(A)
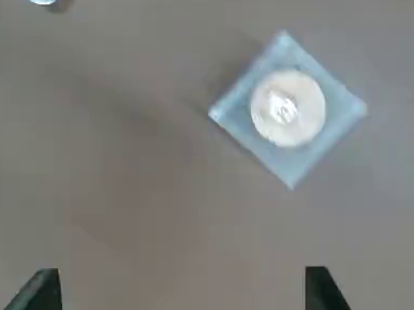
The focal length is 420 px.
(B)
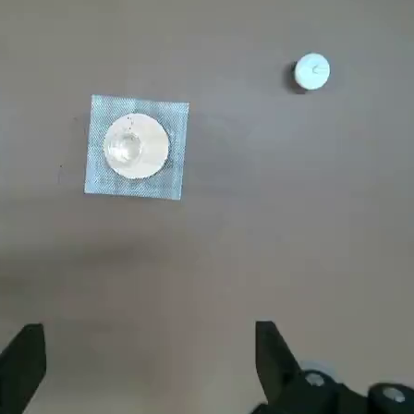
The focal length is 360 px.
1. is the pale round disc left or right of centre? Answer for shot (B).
Left.
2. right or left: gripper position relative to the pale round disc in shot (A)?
Left.
